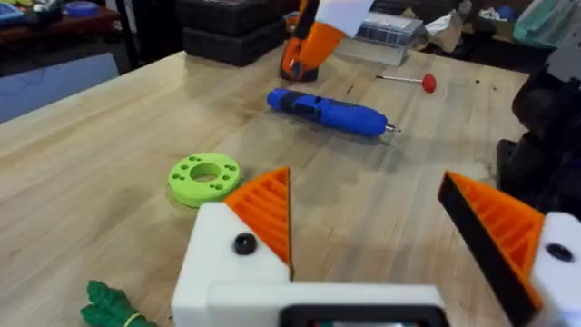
In terms of distance from the camera, does the point at (39, 103) exceed the lime-green round disc at (204, 175)? Write 1 for yes and 0 for no.
=> 1
Tell me which of the point at (542, 312) and the point at (297, 193) sits nearer to the lens.
=> the point at (542, 312)
What's the distance between the lime-green round disc at (204, 175) and the point at (28, 56)?
=> roughly 135.5 centimeters
does the point at (443, 170) exceed 20 centimeters in distance from the camera
Write 1 for yes and 0 for no.
=> 1
Give me the range from the camera to the point at (28, 56).
=> roughly 131.6 centimeters
The point at (380, 193) vs the point at (211, 137): is the first one farther from the camera? Write 1 for yes and 0 for no.
=> 0
How far is the point at (297, 193) located from the point at (211, 137)?
=> roughly 17.7 centimeters
